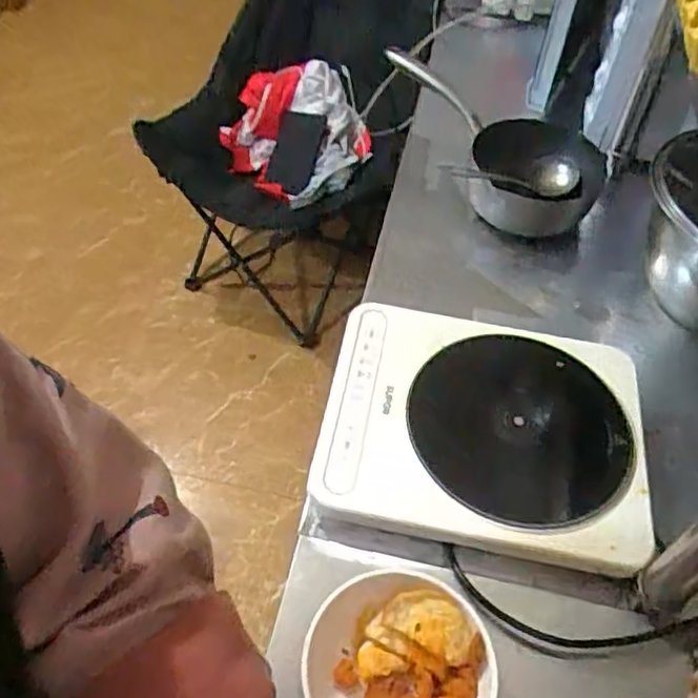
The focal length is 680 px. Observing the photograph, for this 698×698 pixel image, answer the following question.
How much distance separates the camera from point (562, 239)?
0.880 meters

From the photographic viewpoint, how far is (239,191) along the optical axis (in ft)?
5.069

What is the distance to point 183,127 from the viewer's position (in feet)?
5.014

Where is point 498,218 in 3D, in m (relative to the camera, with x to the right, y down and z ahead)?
(0.198, -0.173, 0.895)

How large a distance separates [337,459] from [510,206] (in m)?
0.438

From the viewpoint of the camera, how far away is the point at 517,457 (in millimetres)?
638

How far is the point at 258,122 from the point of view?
1654mm

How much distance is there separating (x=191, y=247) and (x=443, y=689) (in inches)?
58.11

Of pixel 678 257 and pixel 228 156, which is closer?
pixel 678 257

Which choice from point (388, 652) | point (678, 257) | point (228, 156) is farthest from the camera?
point (228, 156)

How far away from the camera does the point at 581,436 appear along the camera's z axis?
2.106ft

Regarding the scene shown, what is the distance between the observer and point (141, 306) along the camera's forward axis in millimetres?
1704

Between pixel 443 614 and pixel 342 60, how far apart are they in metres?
1.454

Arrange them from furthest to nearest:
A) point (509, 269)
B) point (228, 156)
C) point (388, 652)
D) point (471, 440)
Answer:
point (228, 156) > point (509, 269) > point (471, 440) > point (388, 652)

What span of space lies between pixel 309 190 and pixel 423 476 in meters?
1.039

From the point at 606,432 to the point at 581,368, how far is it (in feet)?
0.261

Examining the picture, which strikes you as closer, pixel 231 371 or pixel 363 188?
pixel 363 188

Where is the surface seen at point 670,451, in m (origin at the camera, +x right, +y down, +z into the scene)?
(0.355, 0.113, 0.747)

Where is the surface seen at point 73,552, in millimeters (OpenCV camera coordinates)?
(-133, 98, 325)

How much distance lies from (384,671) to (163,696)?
0.862 ft

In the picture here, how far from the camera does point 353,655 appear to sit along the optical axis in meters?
0.541

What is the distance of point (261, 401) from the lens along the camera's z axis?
4.966 feet

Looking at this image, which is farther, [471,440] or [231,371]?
[231,371]
